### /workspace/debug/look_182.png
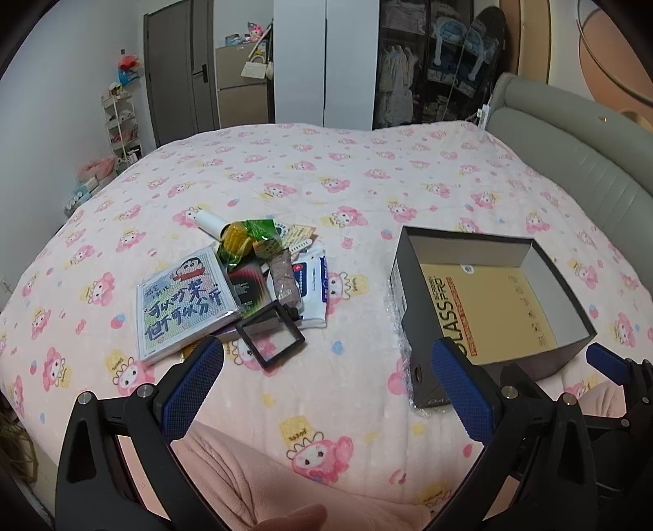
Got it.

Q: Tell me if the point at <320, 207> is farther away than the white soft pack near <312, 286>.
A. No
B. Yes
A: B
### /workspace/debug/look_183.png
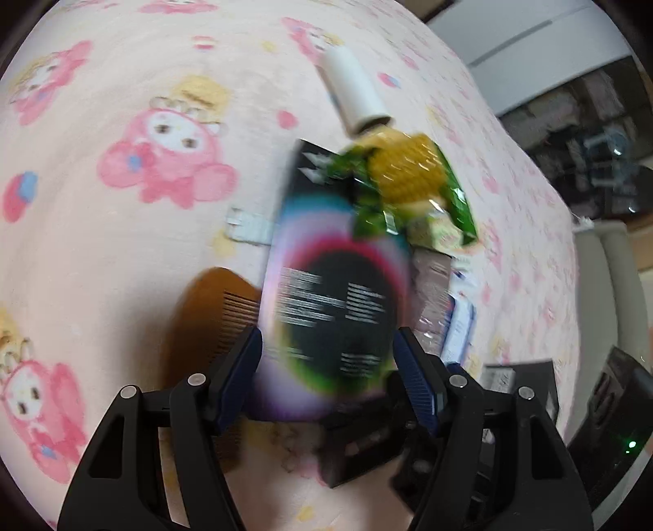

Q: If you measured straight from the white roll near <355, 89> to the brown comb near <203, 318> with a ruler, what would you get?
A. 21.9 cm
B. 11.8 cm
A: A
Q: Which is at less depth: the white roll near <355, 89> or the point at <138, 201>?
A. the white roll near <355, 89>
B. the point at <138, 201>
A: B
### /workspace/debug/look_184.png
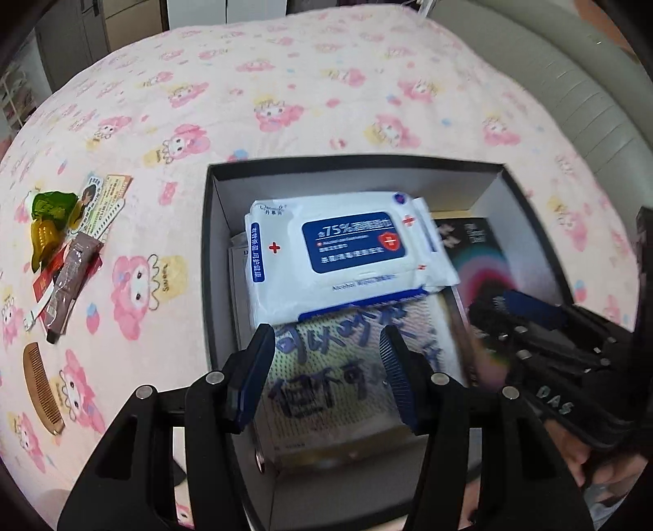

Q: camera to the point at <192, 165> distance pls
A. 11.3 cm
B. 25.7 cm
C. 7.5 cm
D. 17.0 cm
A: B
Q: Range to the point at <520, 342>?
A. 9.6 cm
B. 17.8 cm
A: A
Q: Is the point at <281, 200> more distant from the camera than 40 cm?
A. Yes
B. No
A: B
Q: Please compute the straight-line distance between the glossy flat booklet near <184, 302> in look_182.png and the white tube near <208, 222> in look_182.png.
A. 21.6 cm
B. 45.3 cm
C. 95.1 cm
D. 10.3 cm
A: A
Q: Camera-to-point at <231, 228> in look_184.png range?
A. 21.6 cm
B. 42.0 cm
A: A
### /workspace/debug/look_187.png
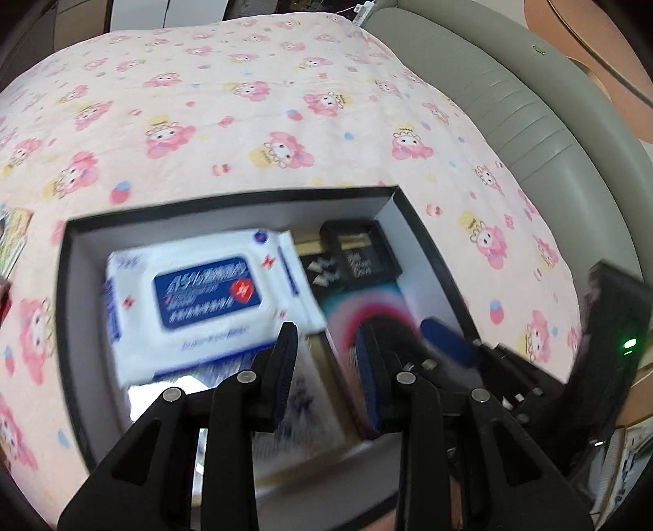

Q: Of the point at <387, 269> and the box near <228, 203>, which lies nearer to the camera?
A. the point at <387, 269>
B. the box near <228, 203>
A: B
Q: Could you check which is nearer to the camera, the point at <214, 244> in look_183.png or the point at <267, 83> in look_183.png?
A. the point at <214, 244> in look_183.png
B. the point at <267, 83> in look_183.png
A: A
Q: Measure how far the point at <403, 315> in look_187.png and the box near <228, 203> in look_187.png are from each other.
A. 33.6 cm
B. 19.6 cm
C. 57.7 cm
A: B
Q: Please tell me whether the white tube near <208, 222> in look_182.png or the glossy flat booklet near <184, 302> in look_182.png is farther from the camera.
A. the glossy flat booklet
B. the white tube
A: B
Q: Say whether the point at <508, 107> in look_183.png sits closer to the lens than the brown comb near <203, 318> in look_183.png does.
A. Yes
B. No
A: B
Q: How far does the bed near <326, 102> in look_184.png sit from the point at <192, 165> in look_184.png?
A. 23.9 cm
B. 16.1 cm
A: A
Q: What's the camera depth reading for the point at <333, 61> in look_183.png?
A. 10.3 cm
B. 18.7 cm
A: B
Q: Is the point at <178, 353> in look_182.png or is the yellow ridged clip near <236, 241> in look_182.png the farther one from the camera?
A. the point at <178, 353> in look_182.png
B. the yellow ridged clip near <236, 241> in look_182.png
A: B
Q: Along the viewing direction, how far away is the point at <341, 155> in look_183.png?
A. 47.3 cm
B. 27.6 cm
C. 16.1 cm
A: C
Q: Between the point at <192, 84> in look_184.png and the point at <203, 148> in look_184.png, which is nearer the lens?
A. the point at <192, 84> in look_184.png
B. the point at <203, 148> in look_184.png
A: B
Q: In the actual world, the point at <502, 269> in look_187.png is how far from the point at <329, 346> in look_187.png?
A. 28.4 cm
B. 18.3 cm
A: A
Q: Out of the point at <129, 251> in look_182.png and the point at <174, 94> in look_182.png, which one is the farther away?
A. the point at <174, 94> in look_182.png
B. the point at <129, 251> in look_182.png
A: A
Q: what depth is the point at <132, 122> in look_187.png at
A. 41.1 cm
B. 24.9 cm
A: B
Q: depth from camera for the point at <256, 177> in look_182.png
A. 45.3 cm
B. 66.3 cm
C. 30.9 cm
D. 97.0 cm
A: B
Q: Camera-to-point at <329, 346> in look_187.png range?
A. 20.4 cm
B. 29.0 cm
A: A
